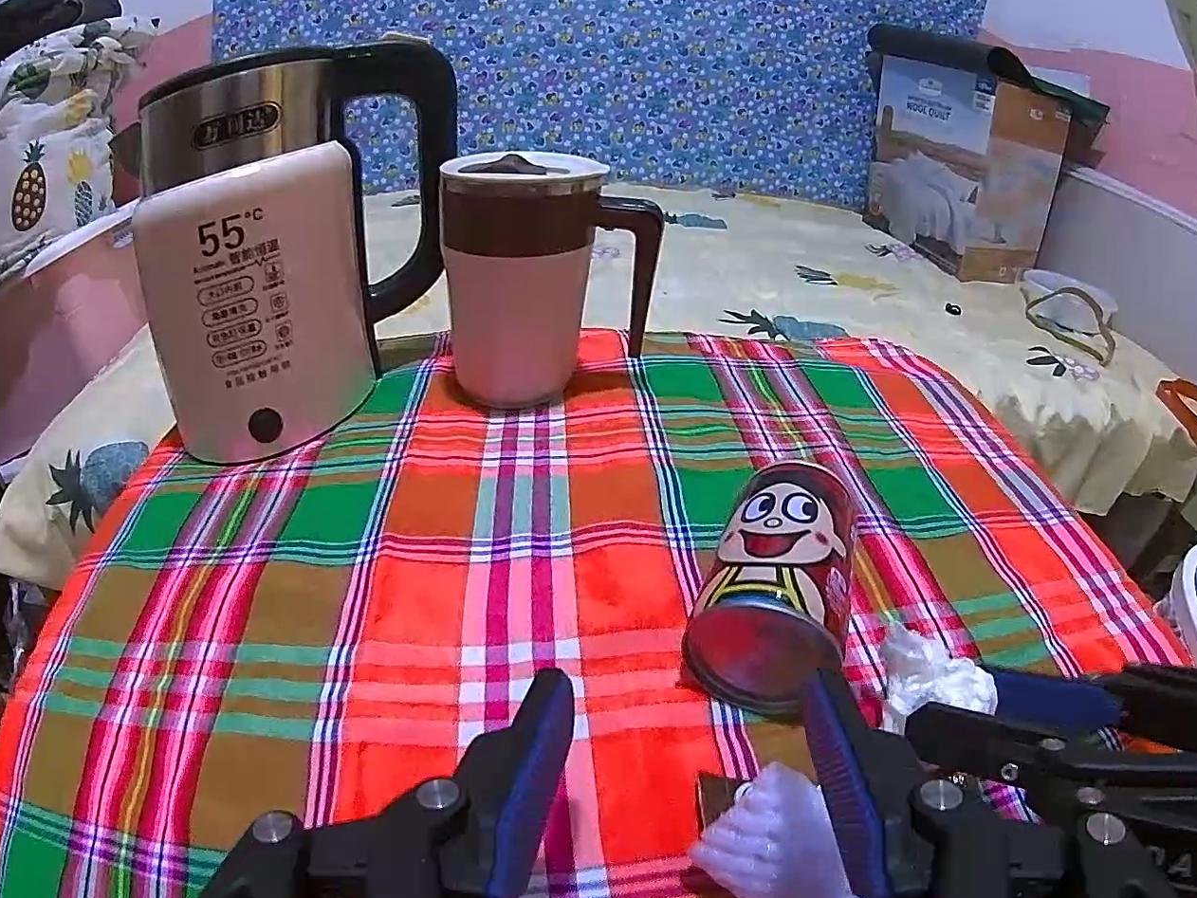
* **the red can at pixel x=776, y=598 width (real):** 1.7in.
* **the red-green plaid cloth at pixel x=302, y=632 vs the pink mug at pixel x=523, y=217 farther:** The pink mug.
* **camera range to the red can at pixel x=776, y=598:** 6.4in.
